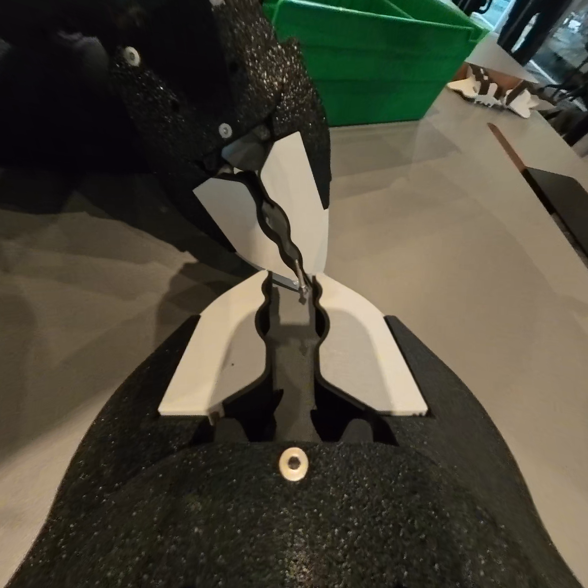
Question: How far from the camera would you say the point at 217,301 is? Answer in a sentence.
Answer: The point at 217,301 sits about 4.0 in away.

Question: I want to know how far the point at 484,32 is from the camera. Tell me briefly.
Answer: Close to 11.4 in.

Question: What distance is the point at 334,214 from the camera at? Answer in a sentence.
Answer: The depth is 9.2 in.

